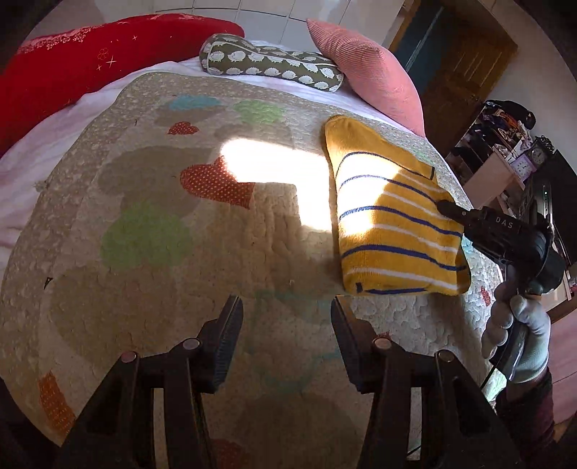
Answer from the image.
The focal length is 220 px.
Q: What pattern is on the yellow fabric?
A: Stripes
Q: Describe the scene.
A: A yellow striped piece of clothing lies on a quilted bed cover in a patch of sunlight, with red, green and pink pillows at the far end. Black gripper fingers reach in from the bottom, and a gloved hand holds another black gripper device on the right. A wooden door and a cluttered area are in the background.
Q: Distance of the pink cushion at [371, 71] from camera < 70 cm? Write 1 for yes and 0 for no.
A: 1
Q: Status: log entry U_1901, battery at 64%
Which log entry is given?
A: Log entry U_1901
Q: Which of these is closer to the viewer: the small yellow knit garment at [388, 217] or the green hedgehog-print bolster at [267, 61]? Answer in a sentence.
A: It looks like the small yellow knit garment is nearer.
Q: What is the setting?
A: It is a bedroom, with a bed covered by a quilted spread.
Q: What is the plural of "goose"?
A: Geese
